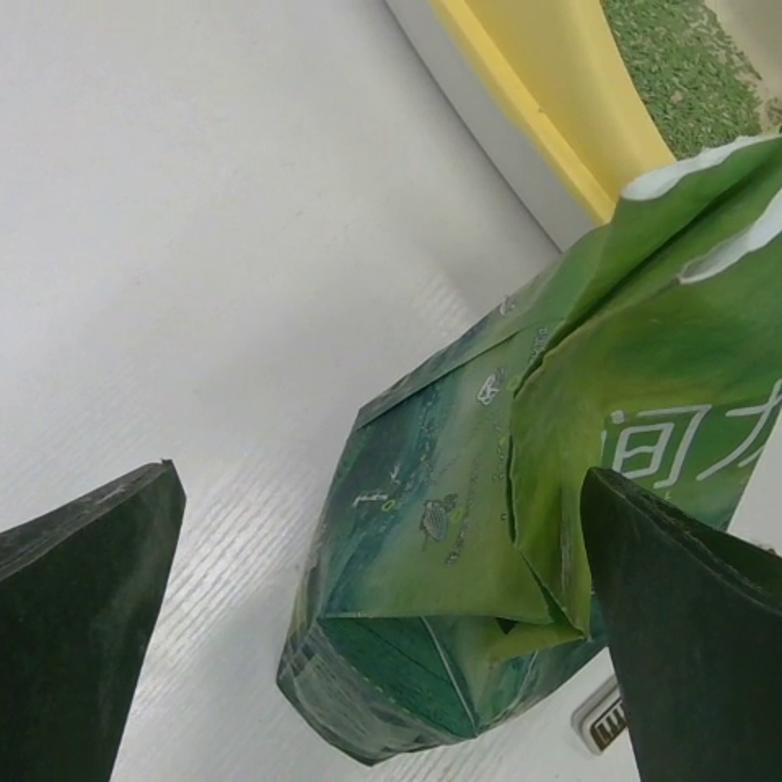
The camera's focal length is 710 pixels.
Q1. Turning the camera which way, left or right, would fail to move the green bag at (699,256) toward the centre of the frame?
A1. left

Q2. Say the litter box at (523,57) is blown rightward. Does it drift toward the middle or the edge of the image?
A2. the edge

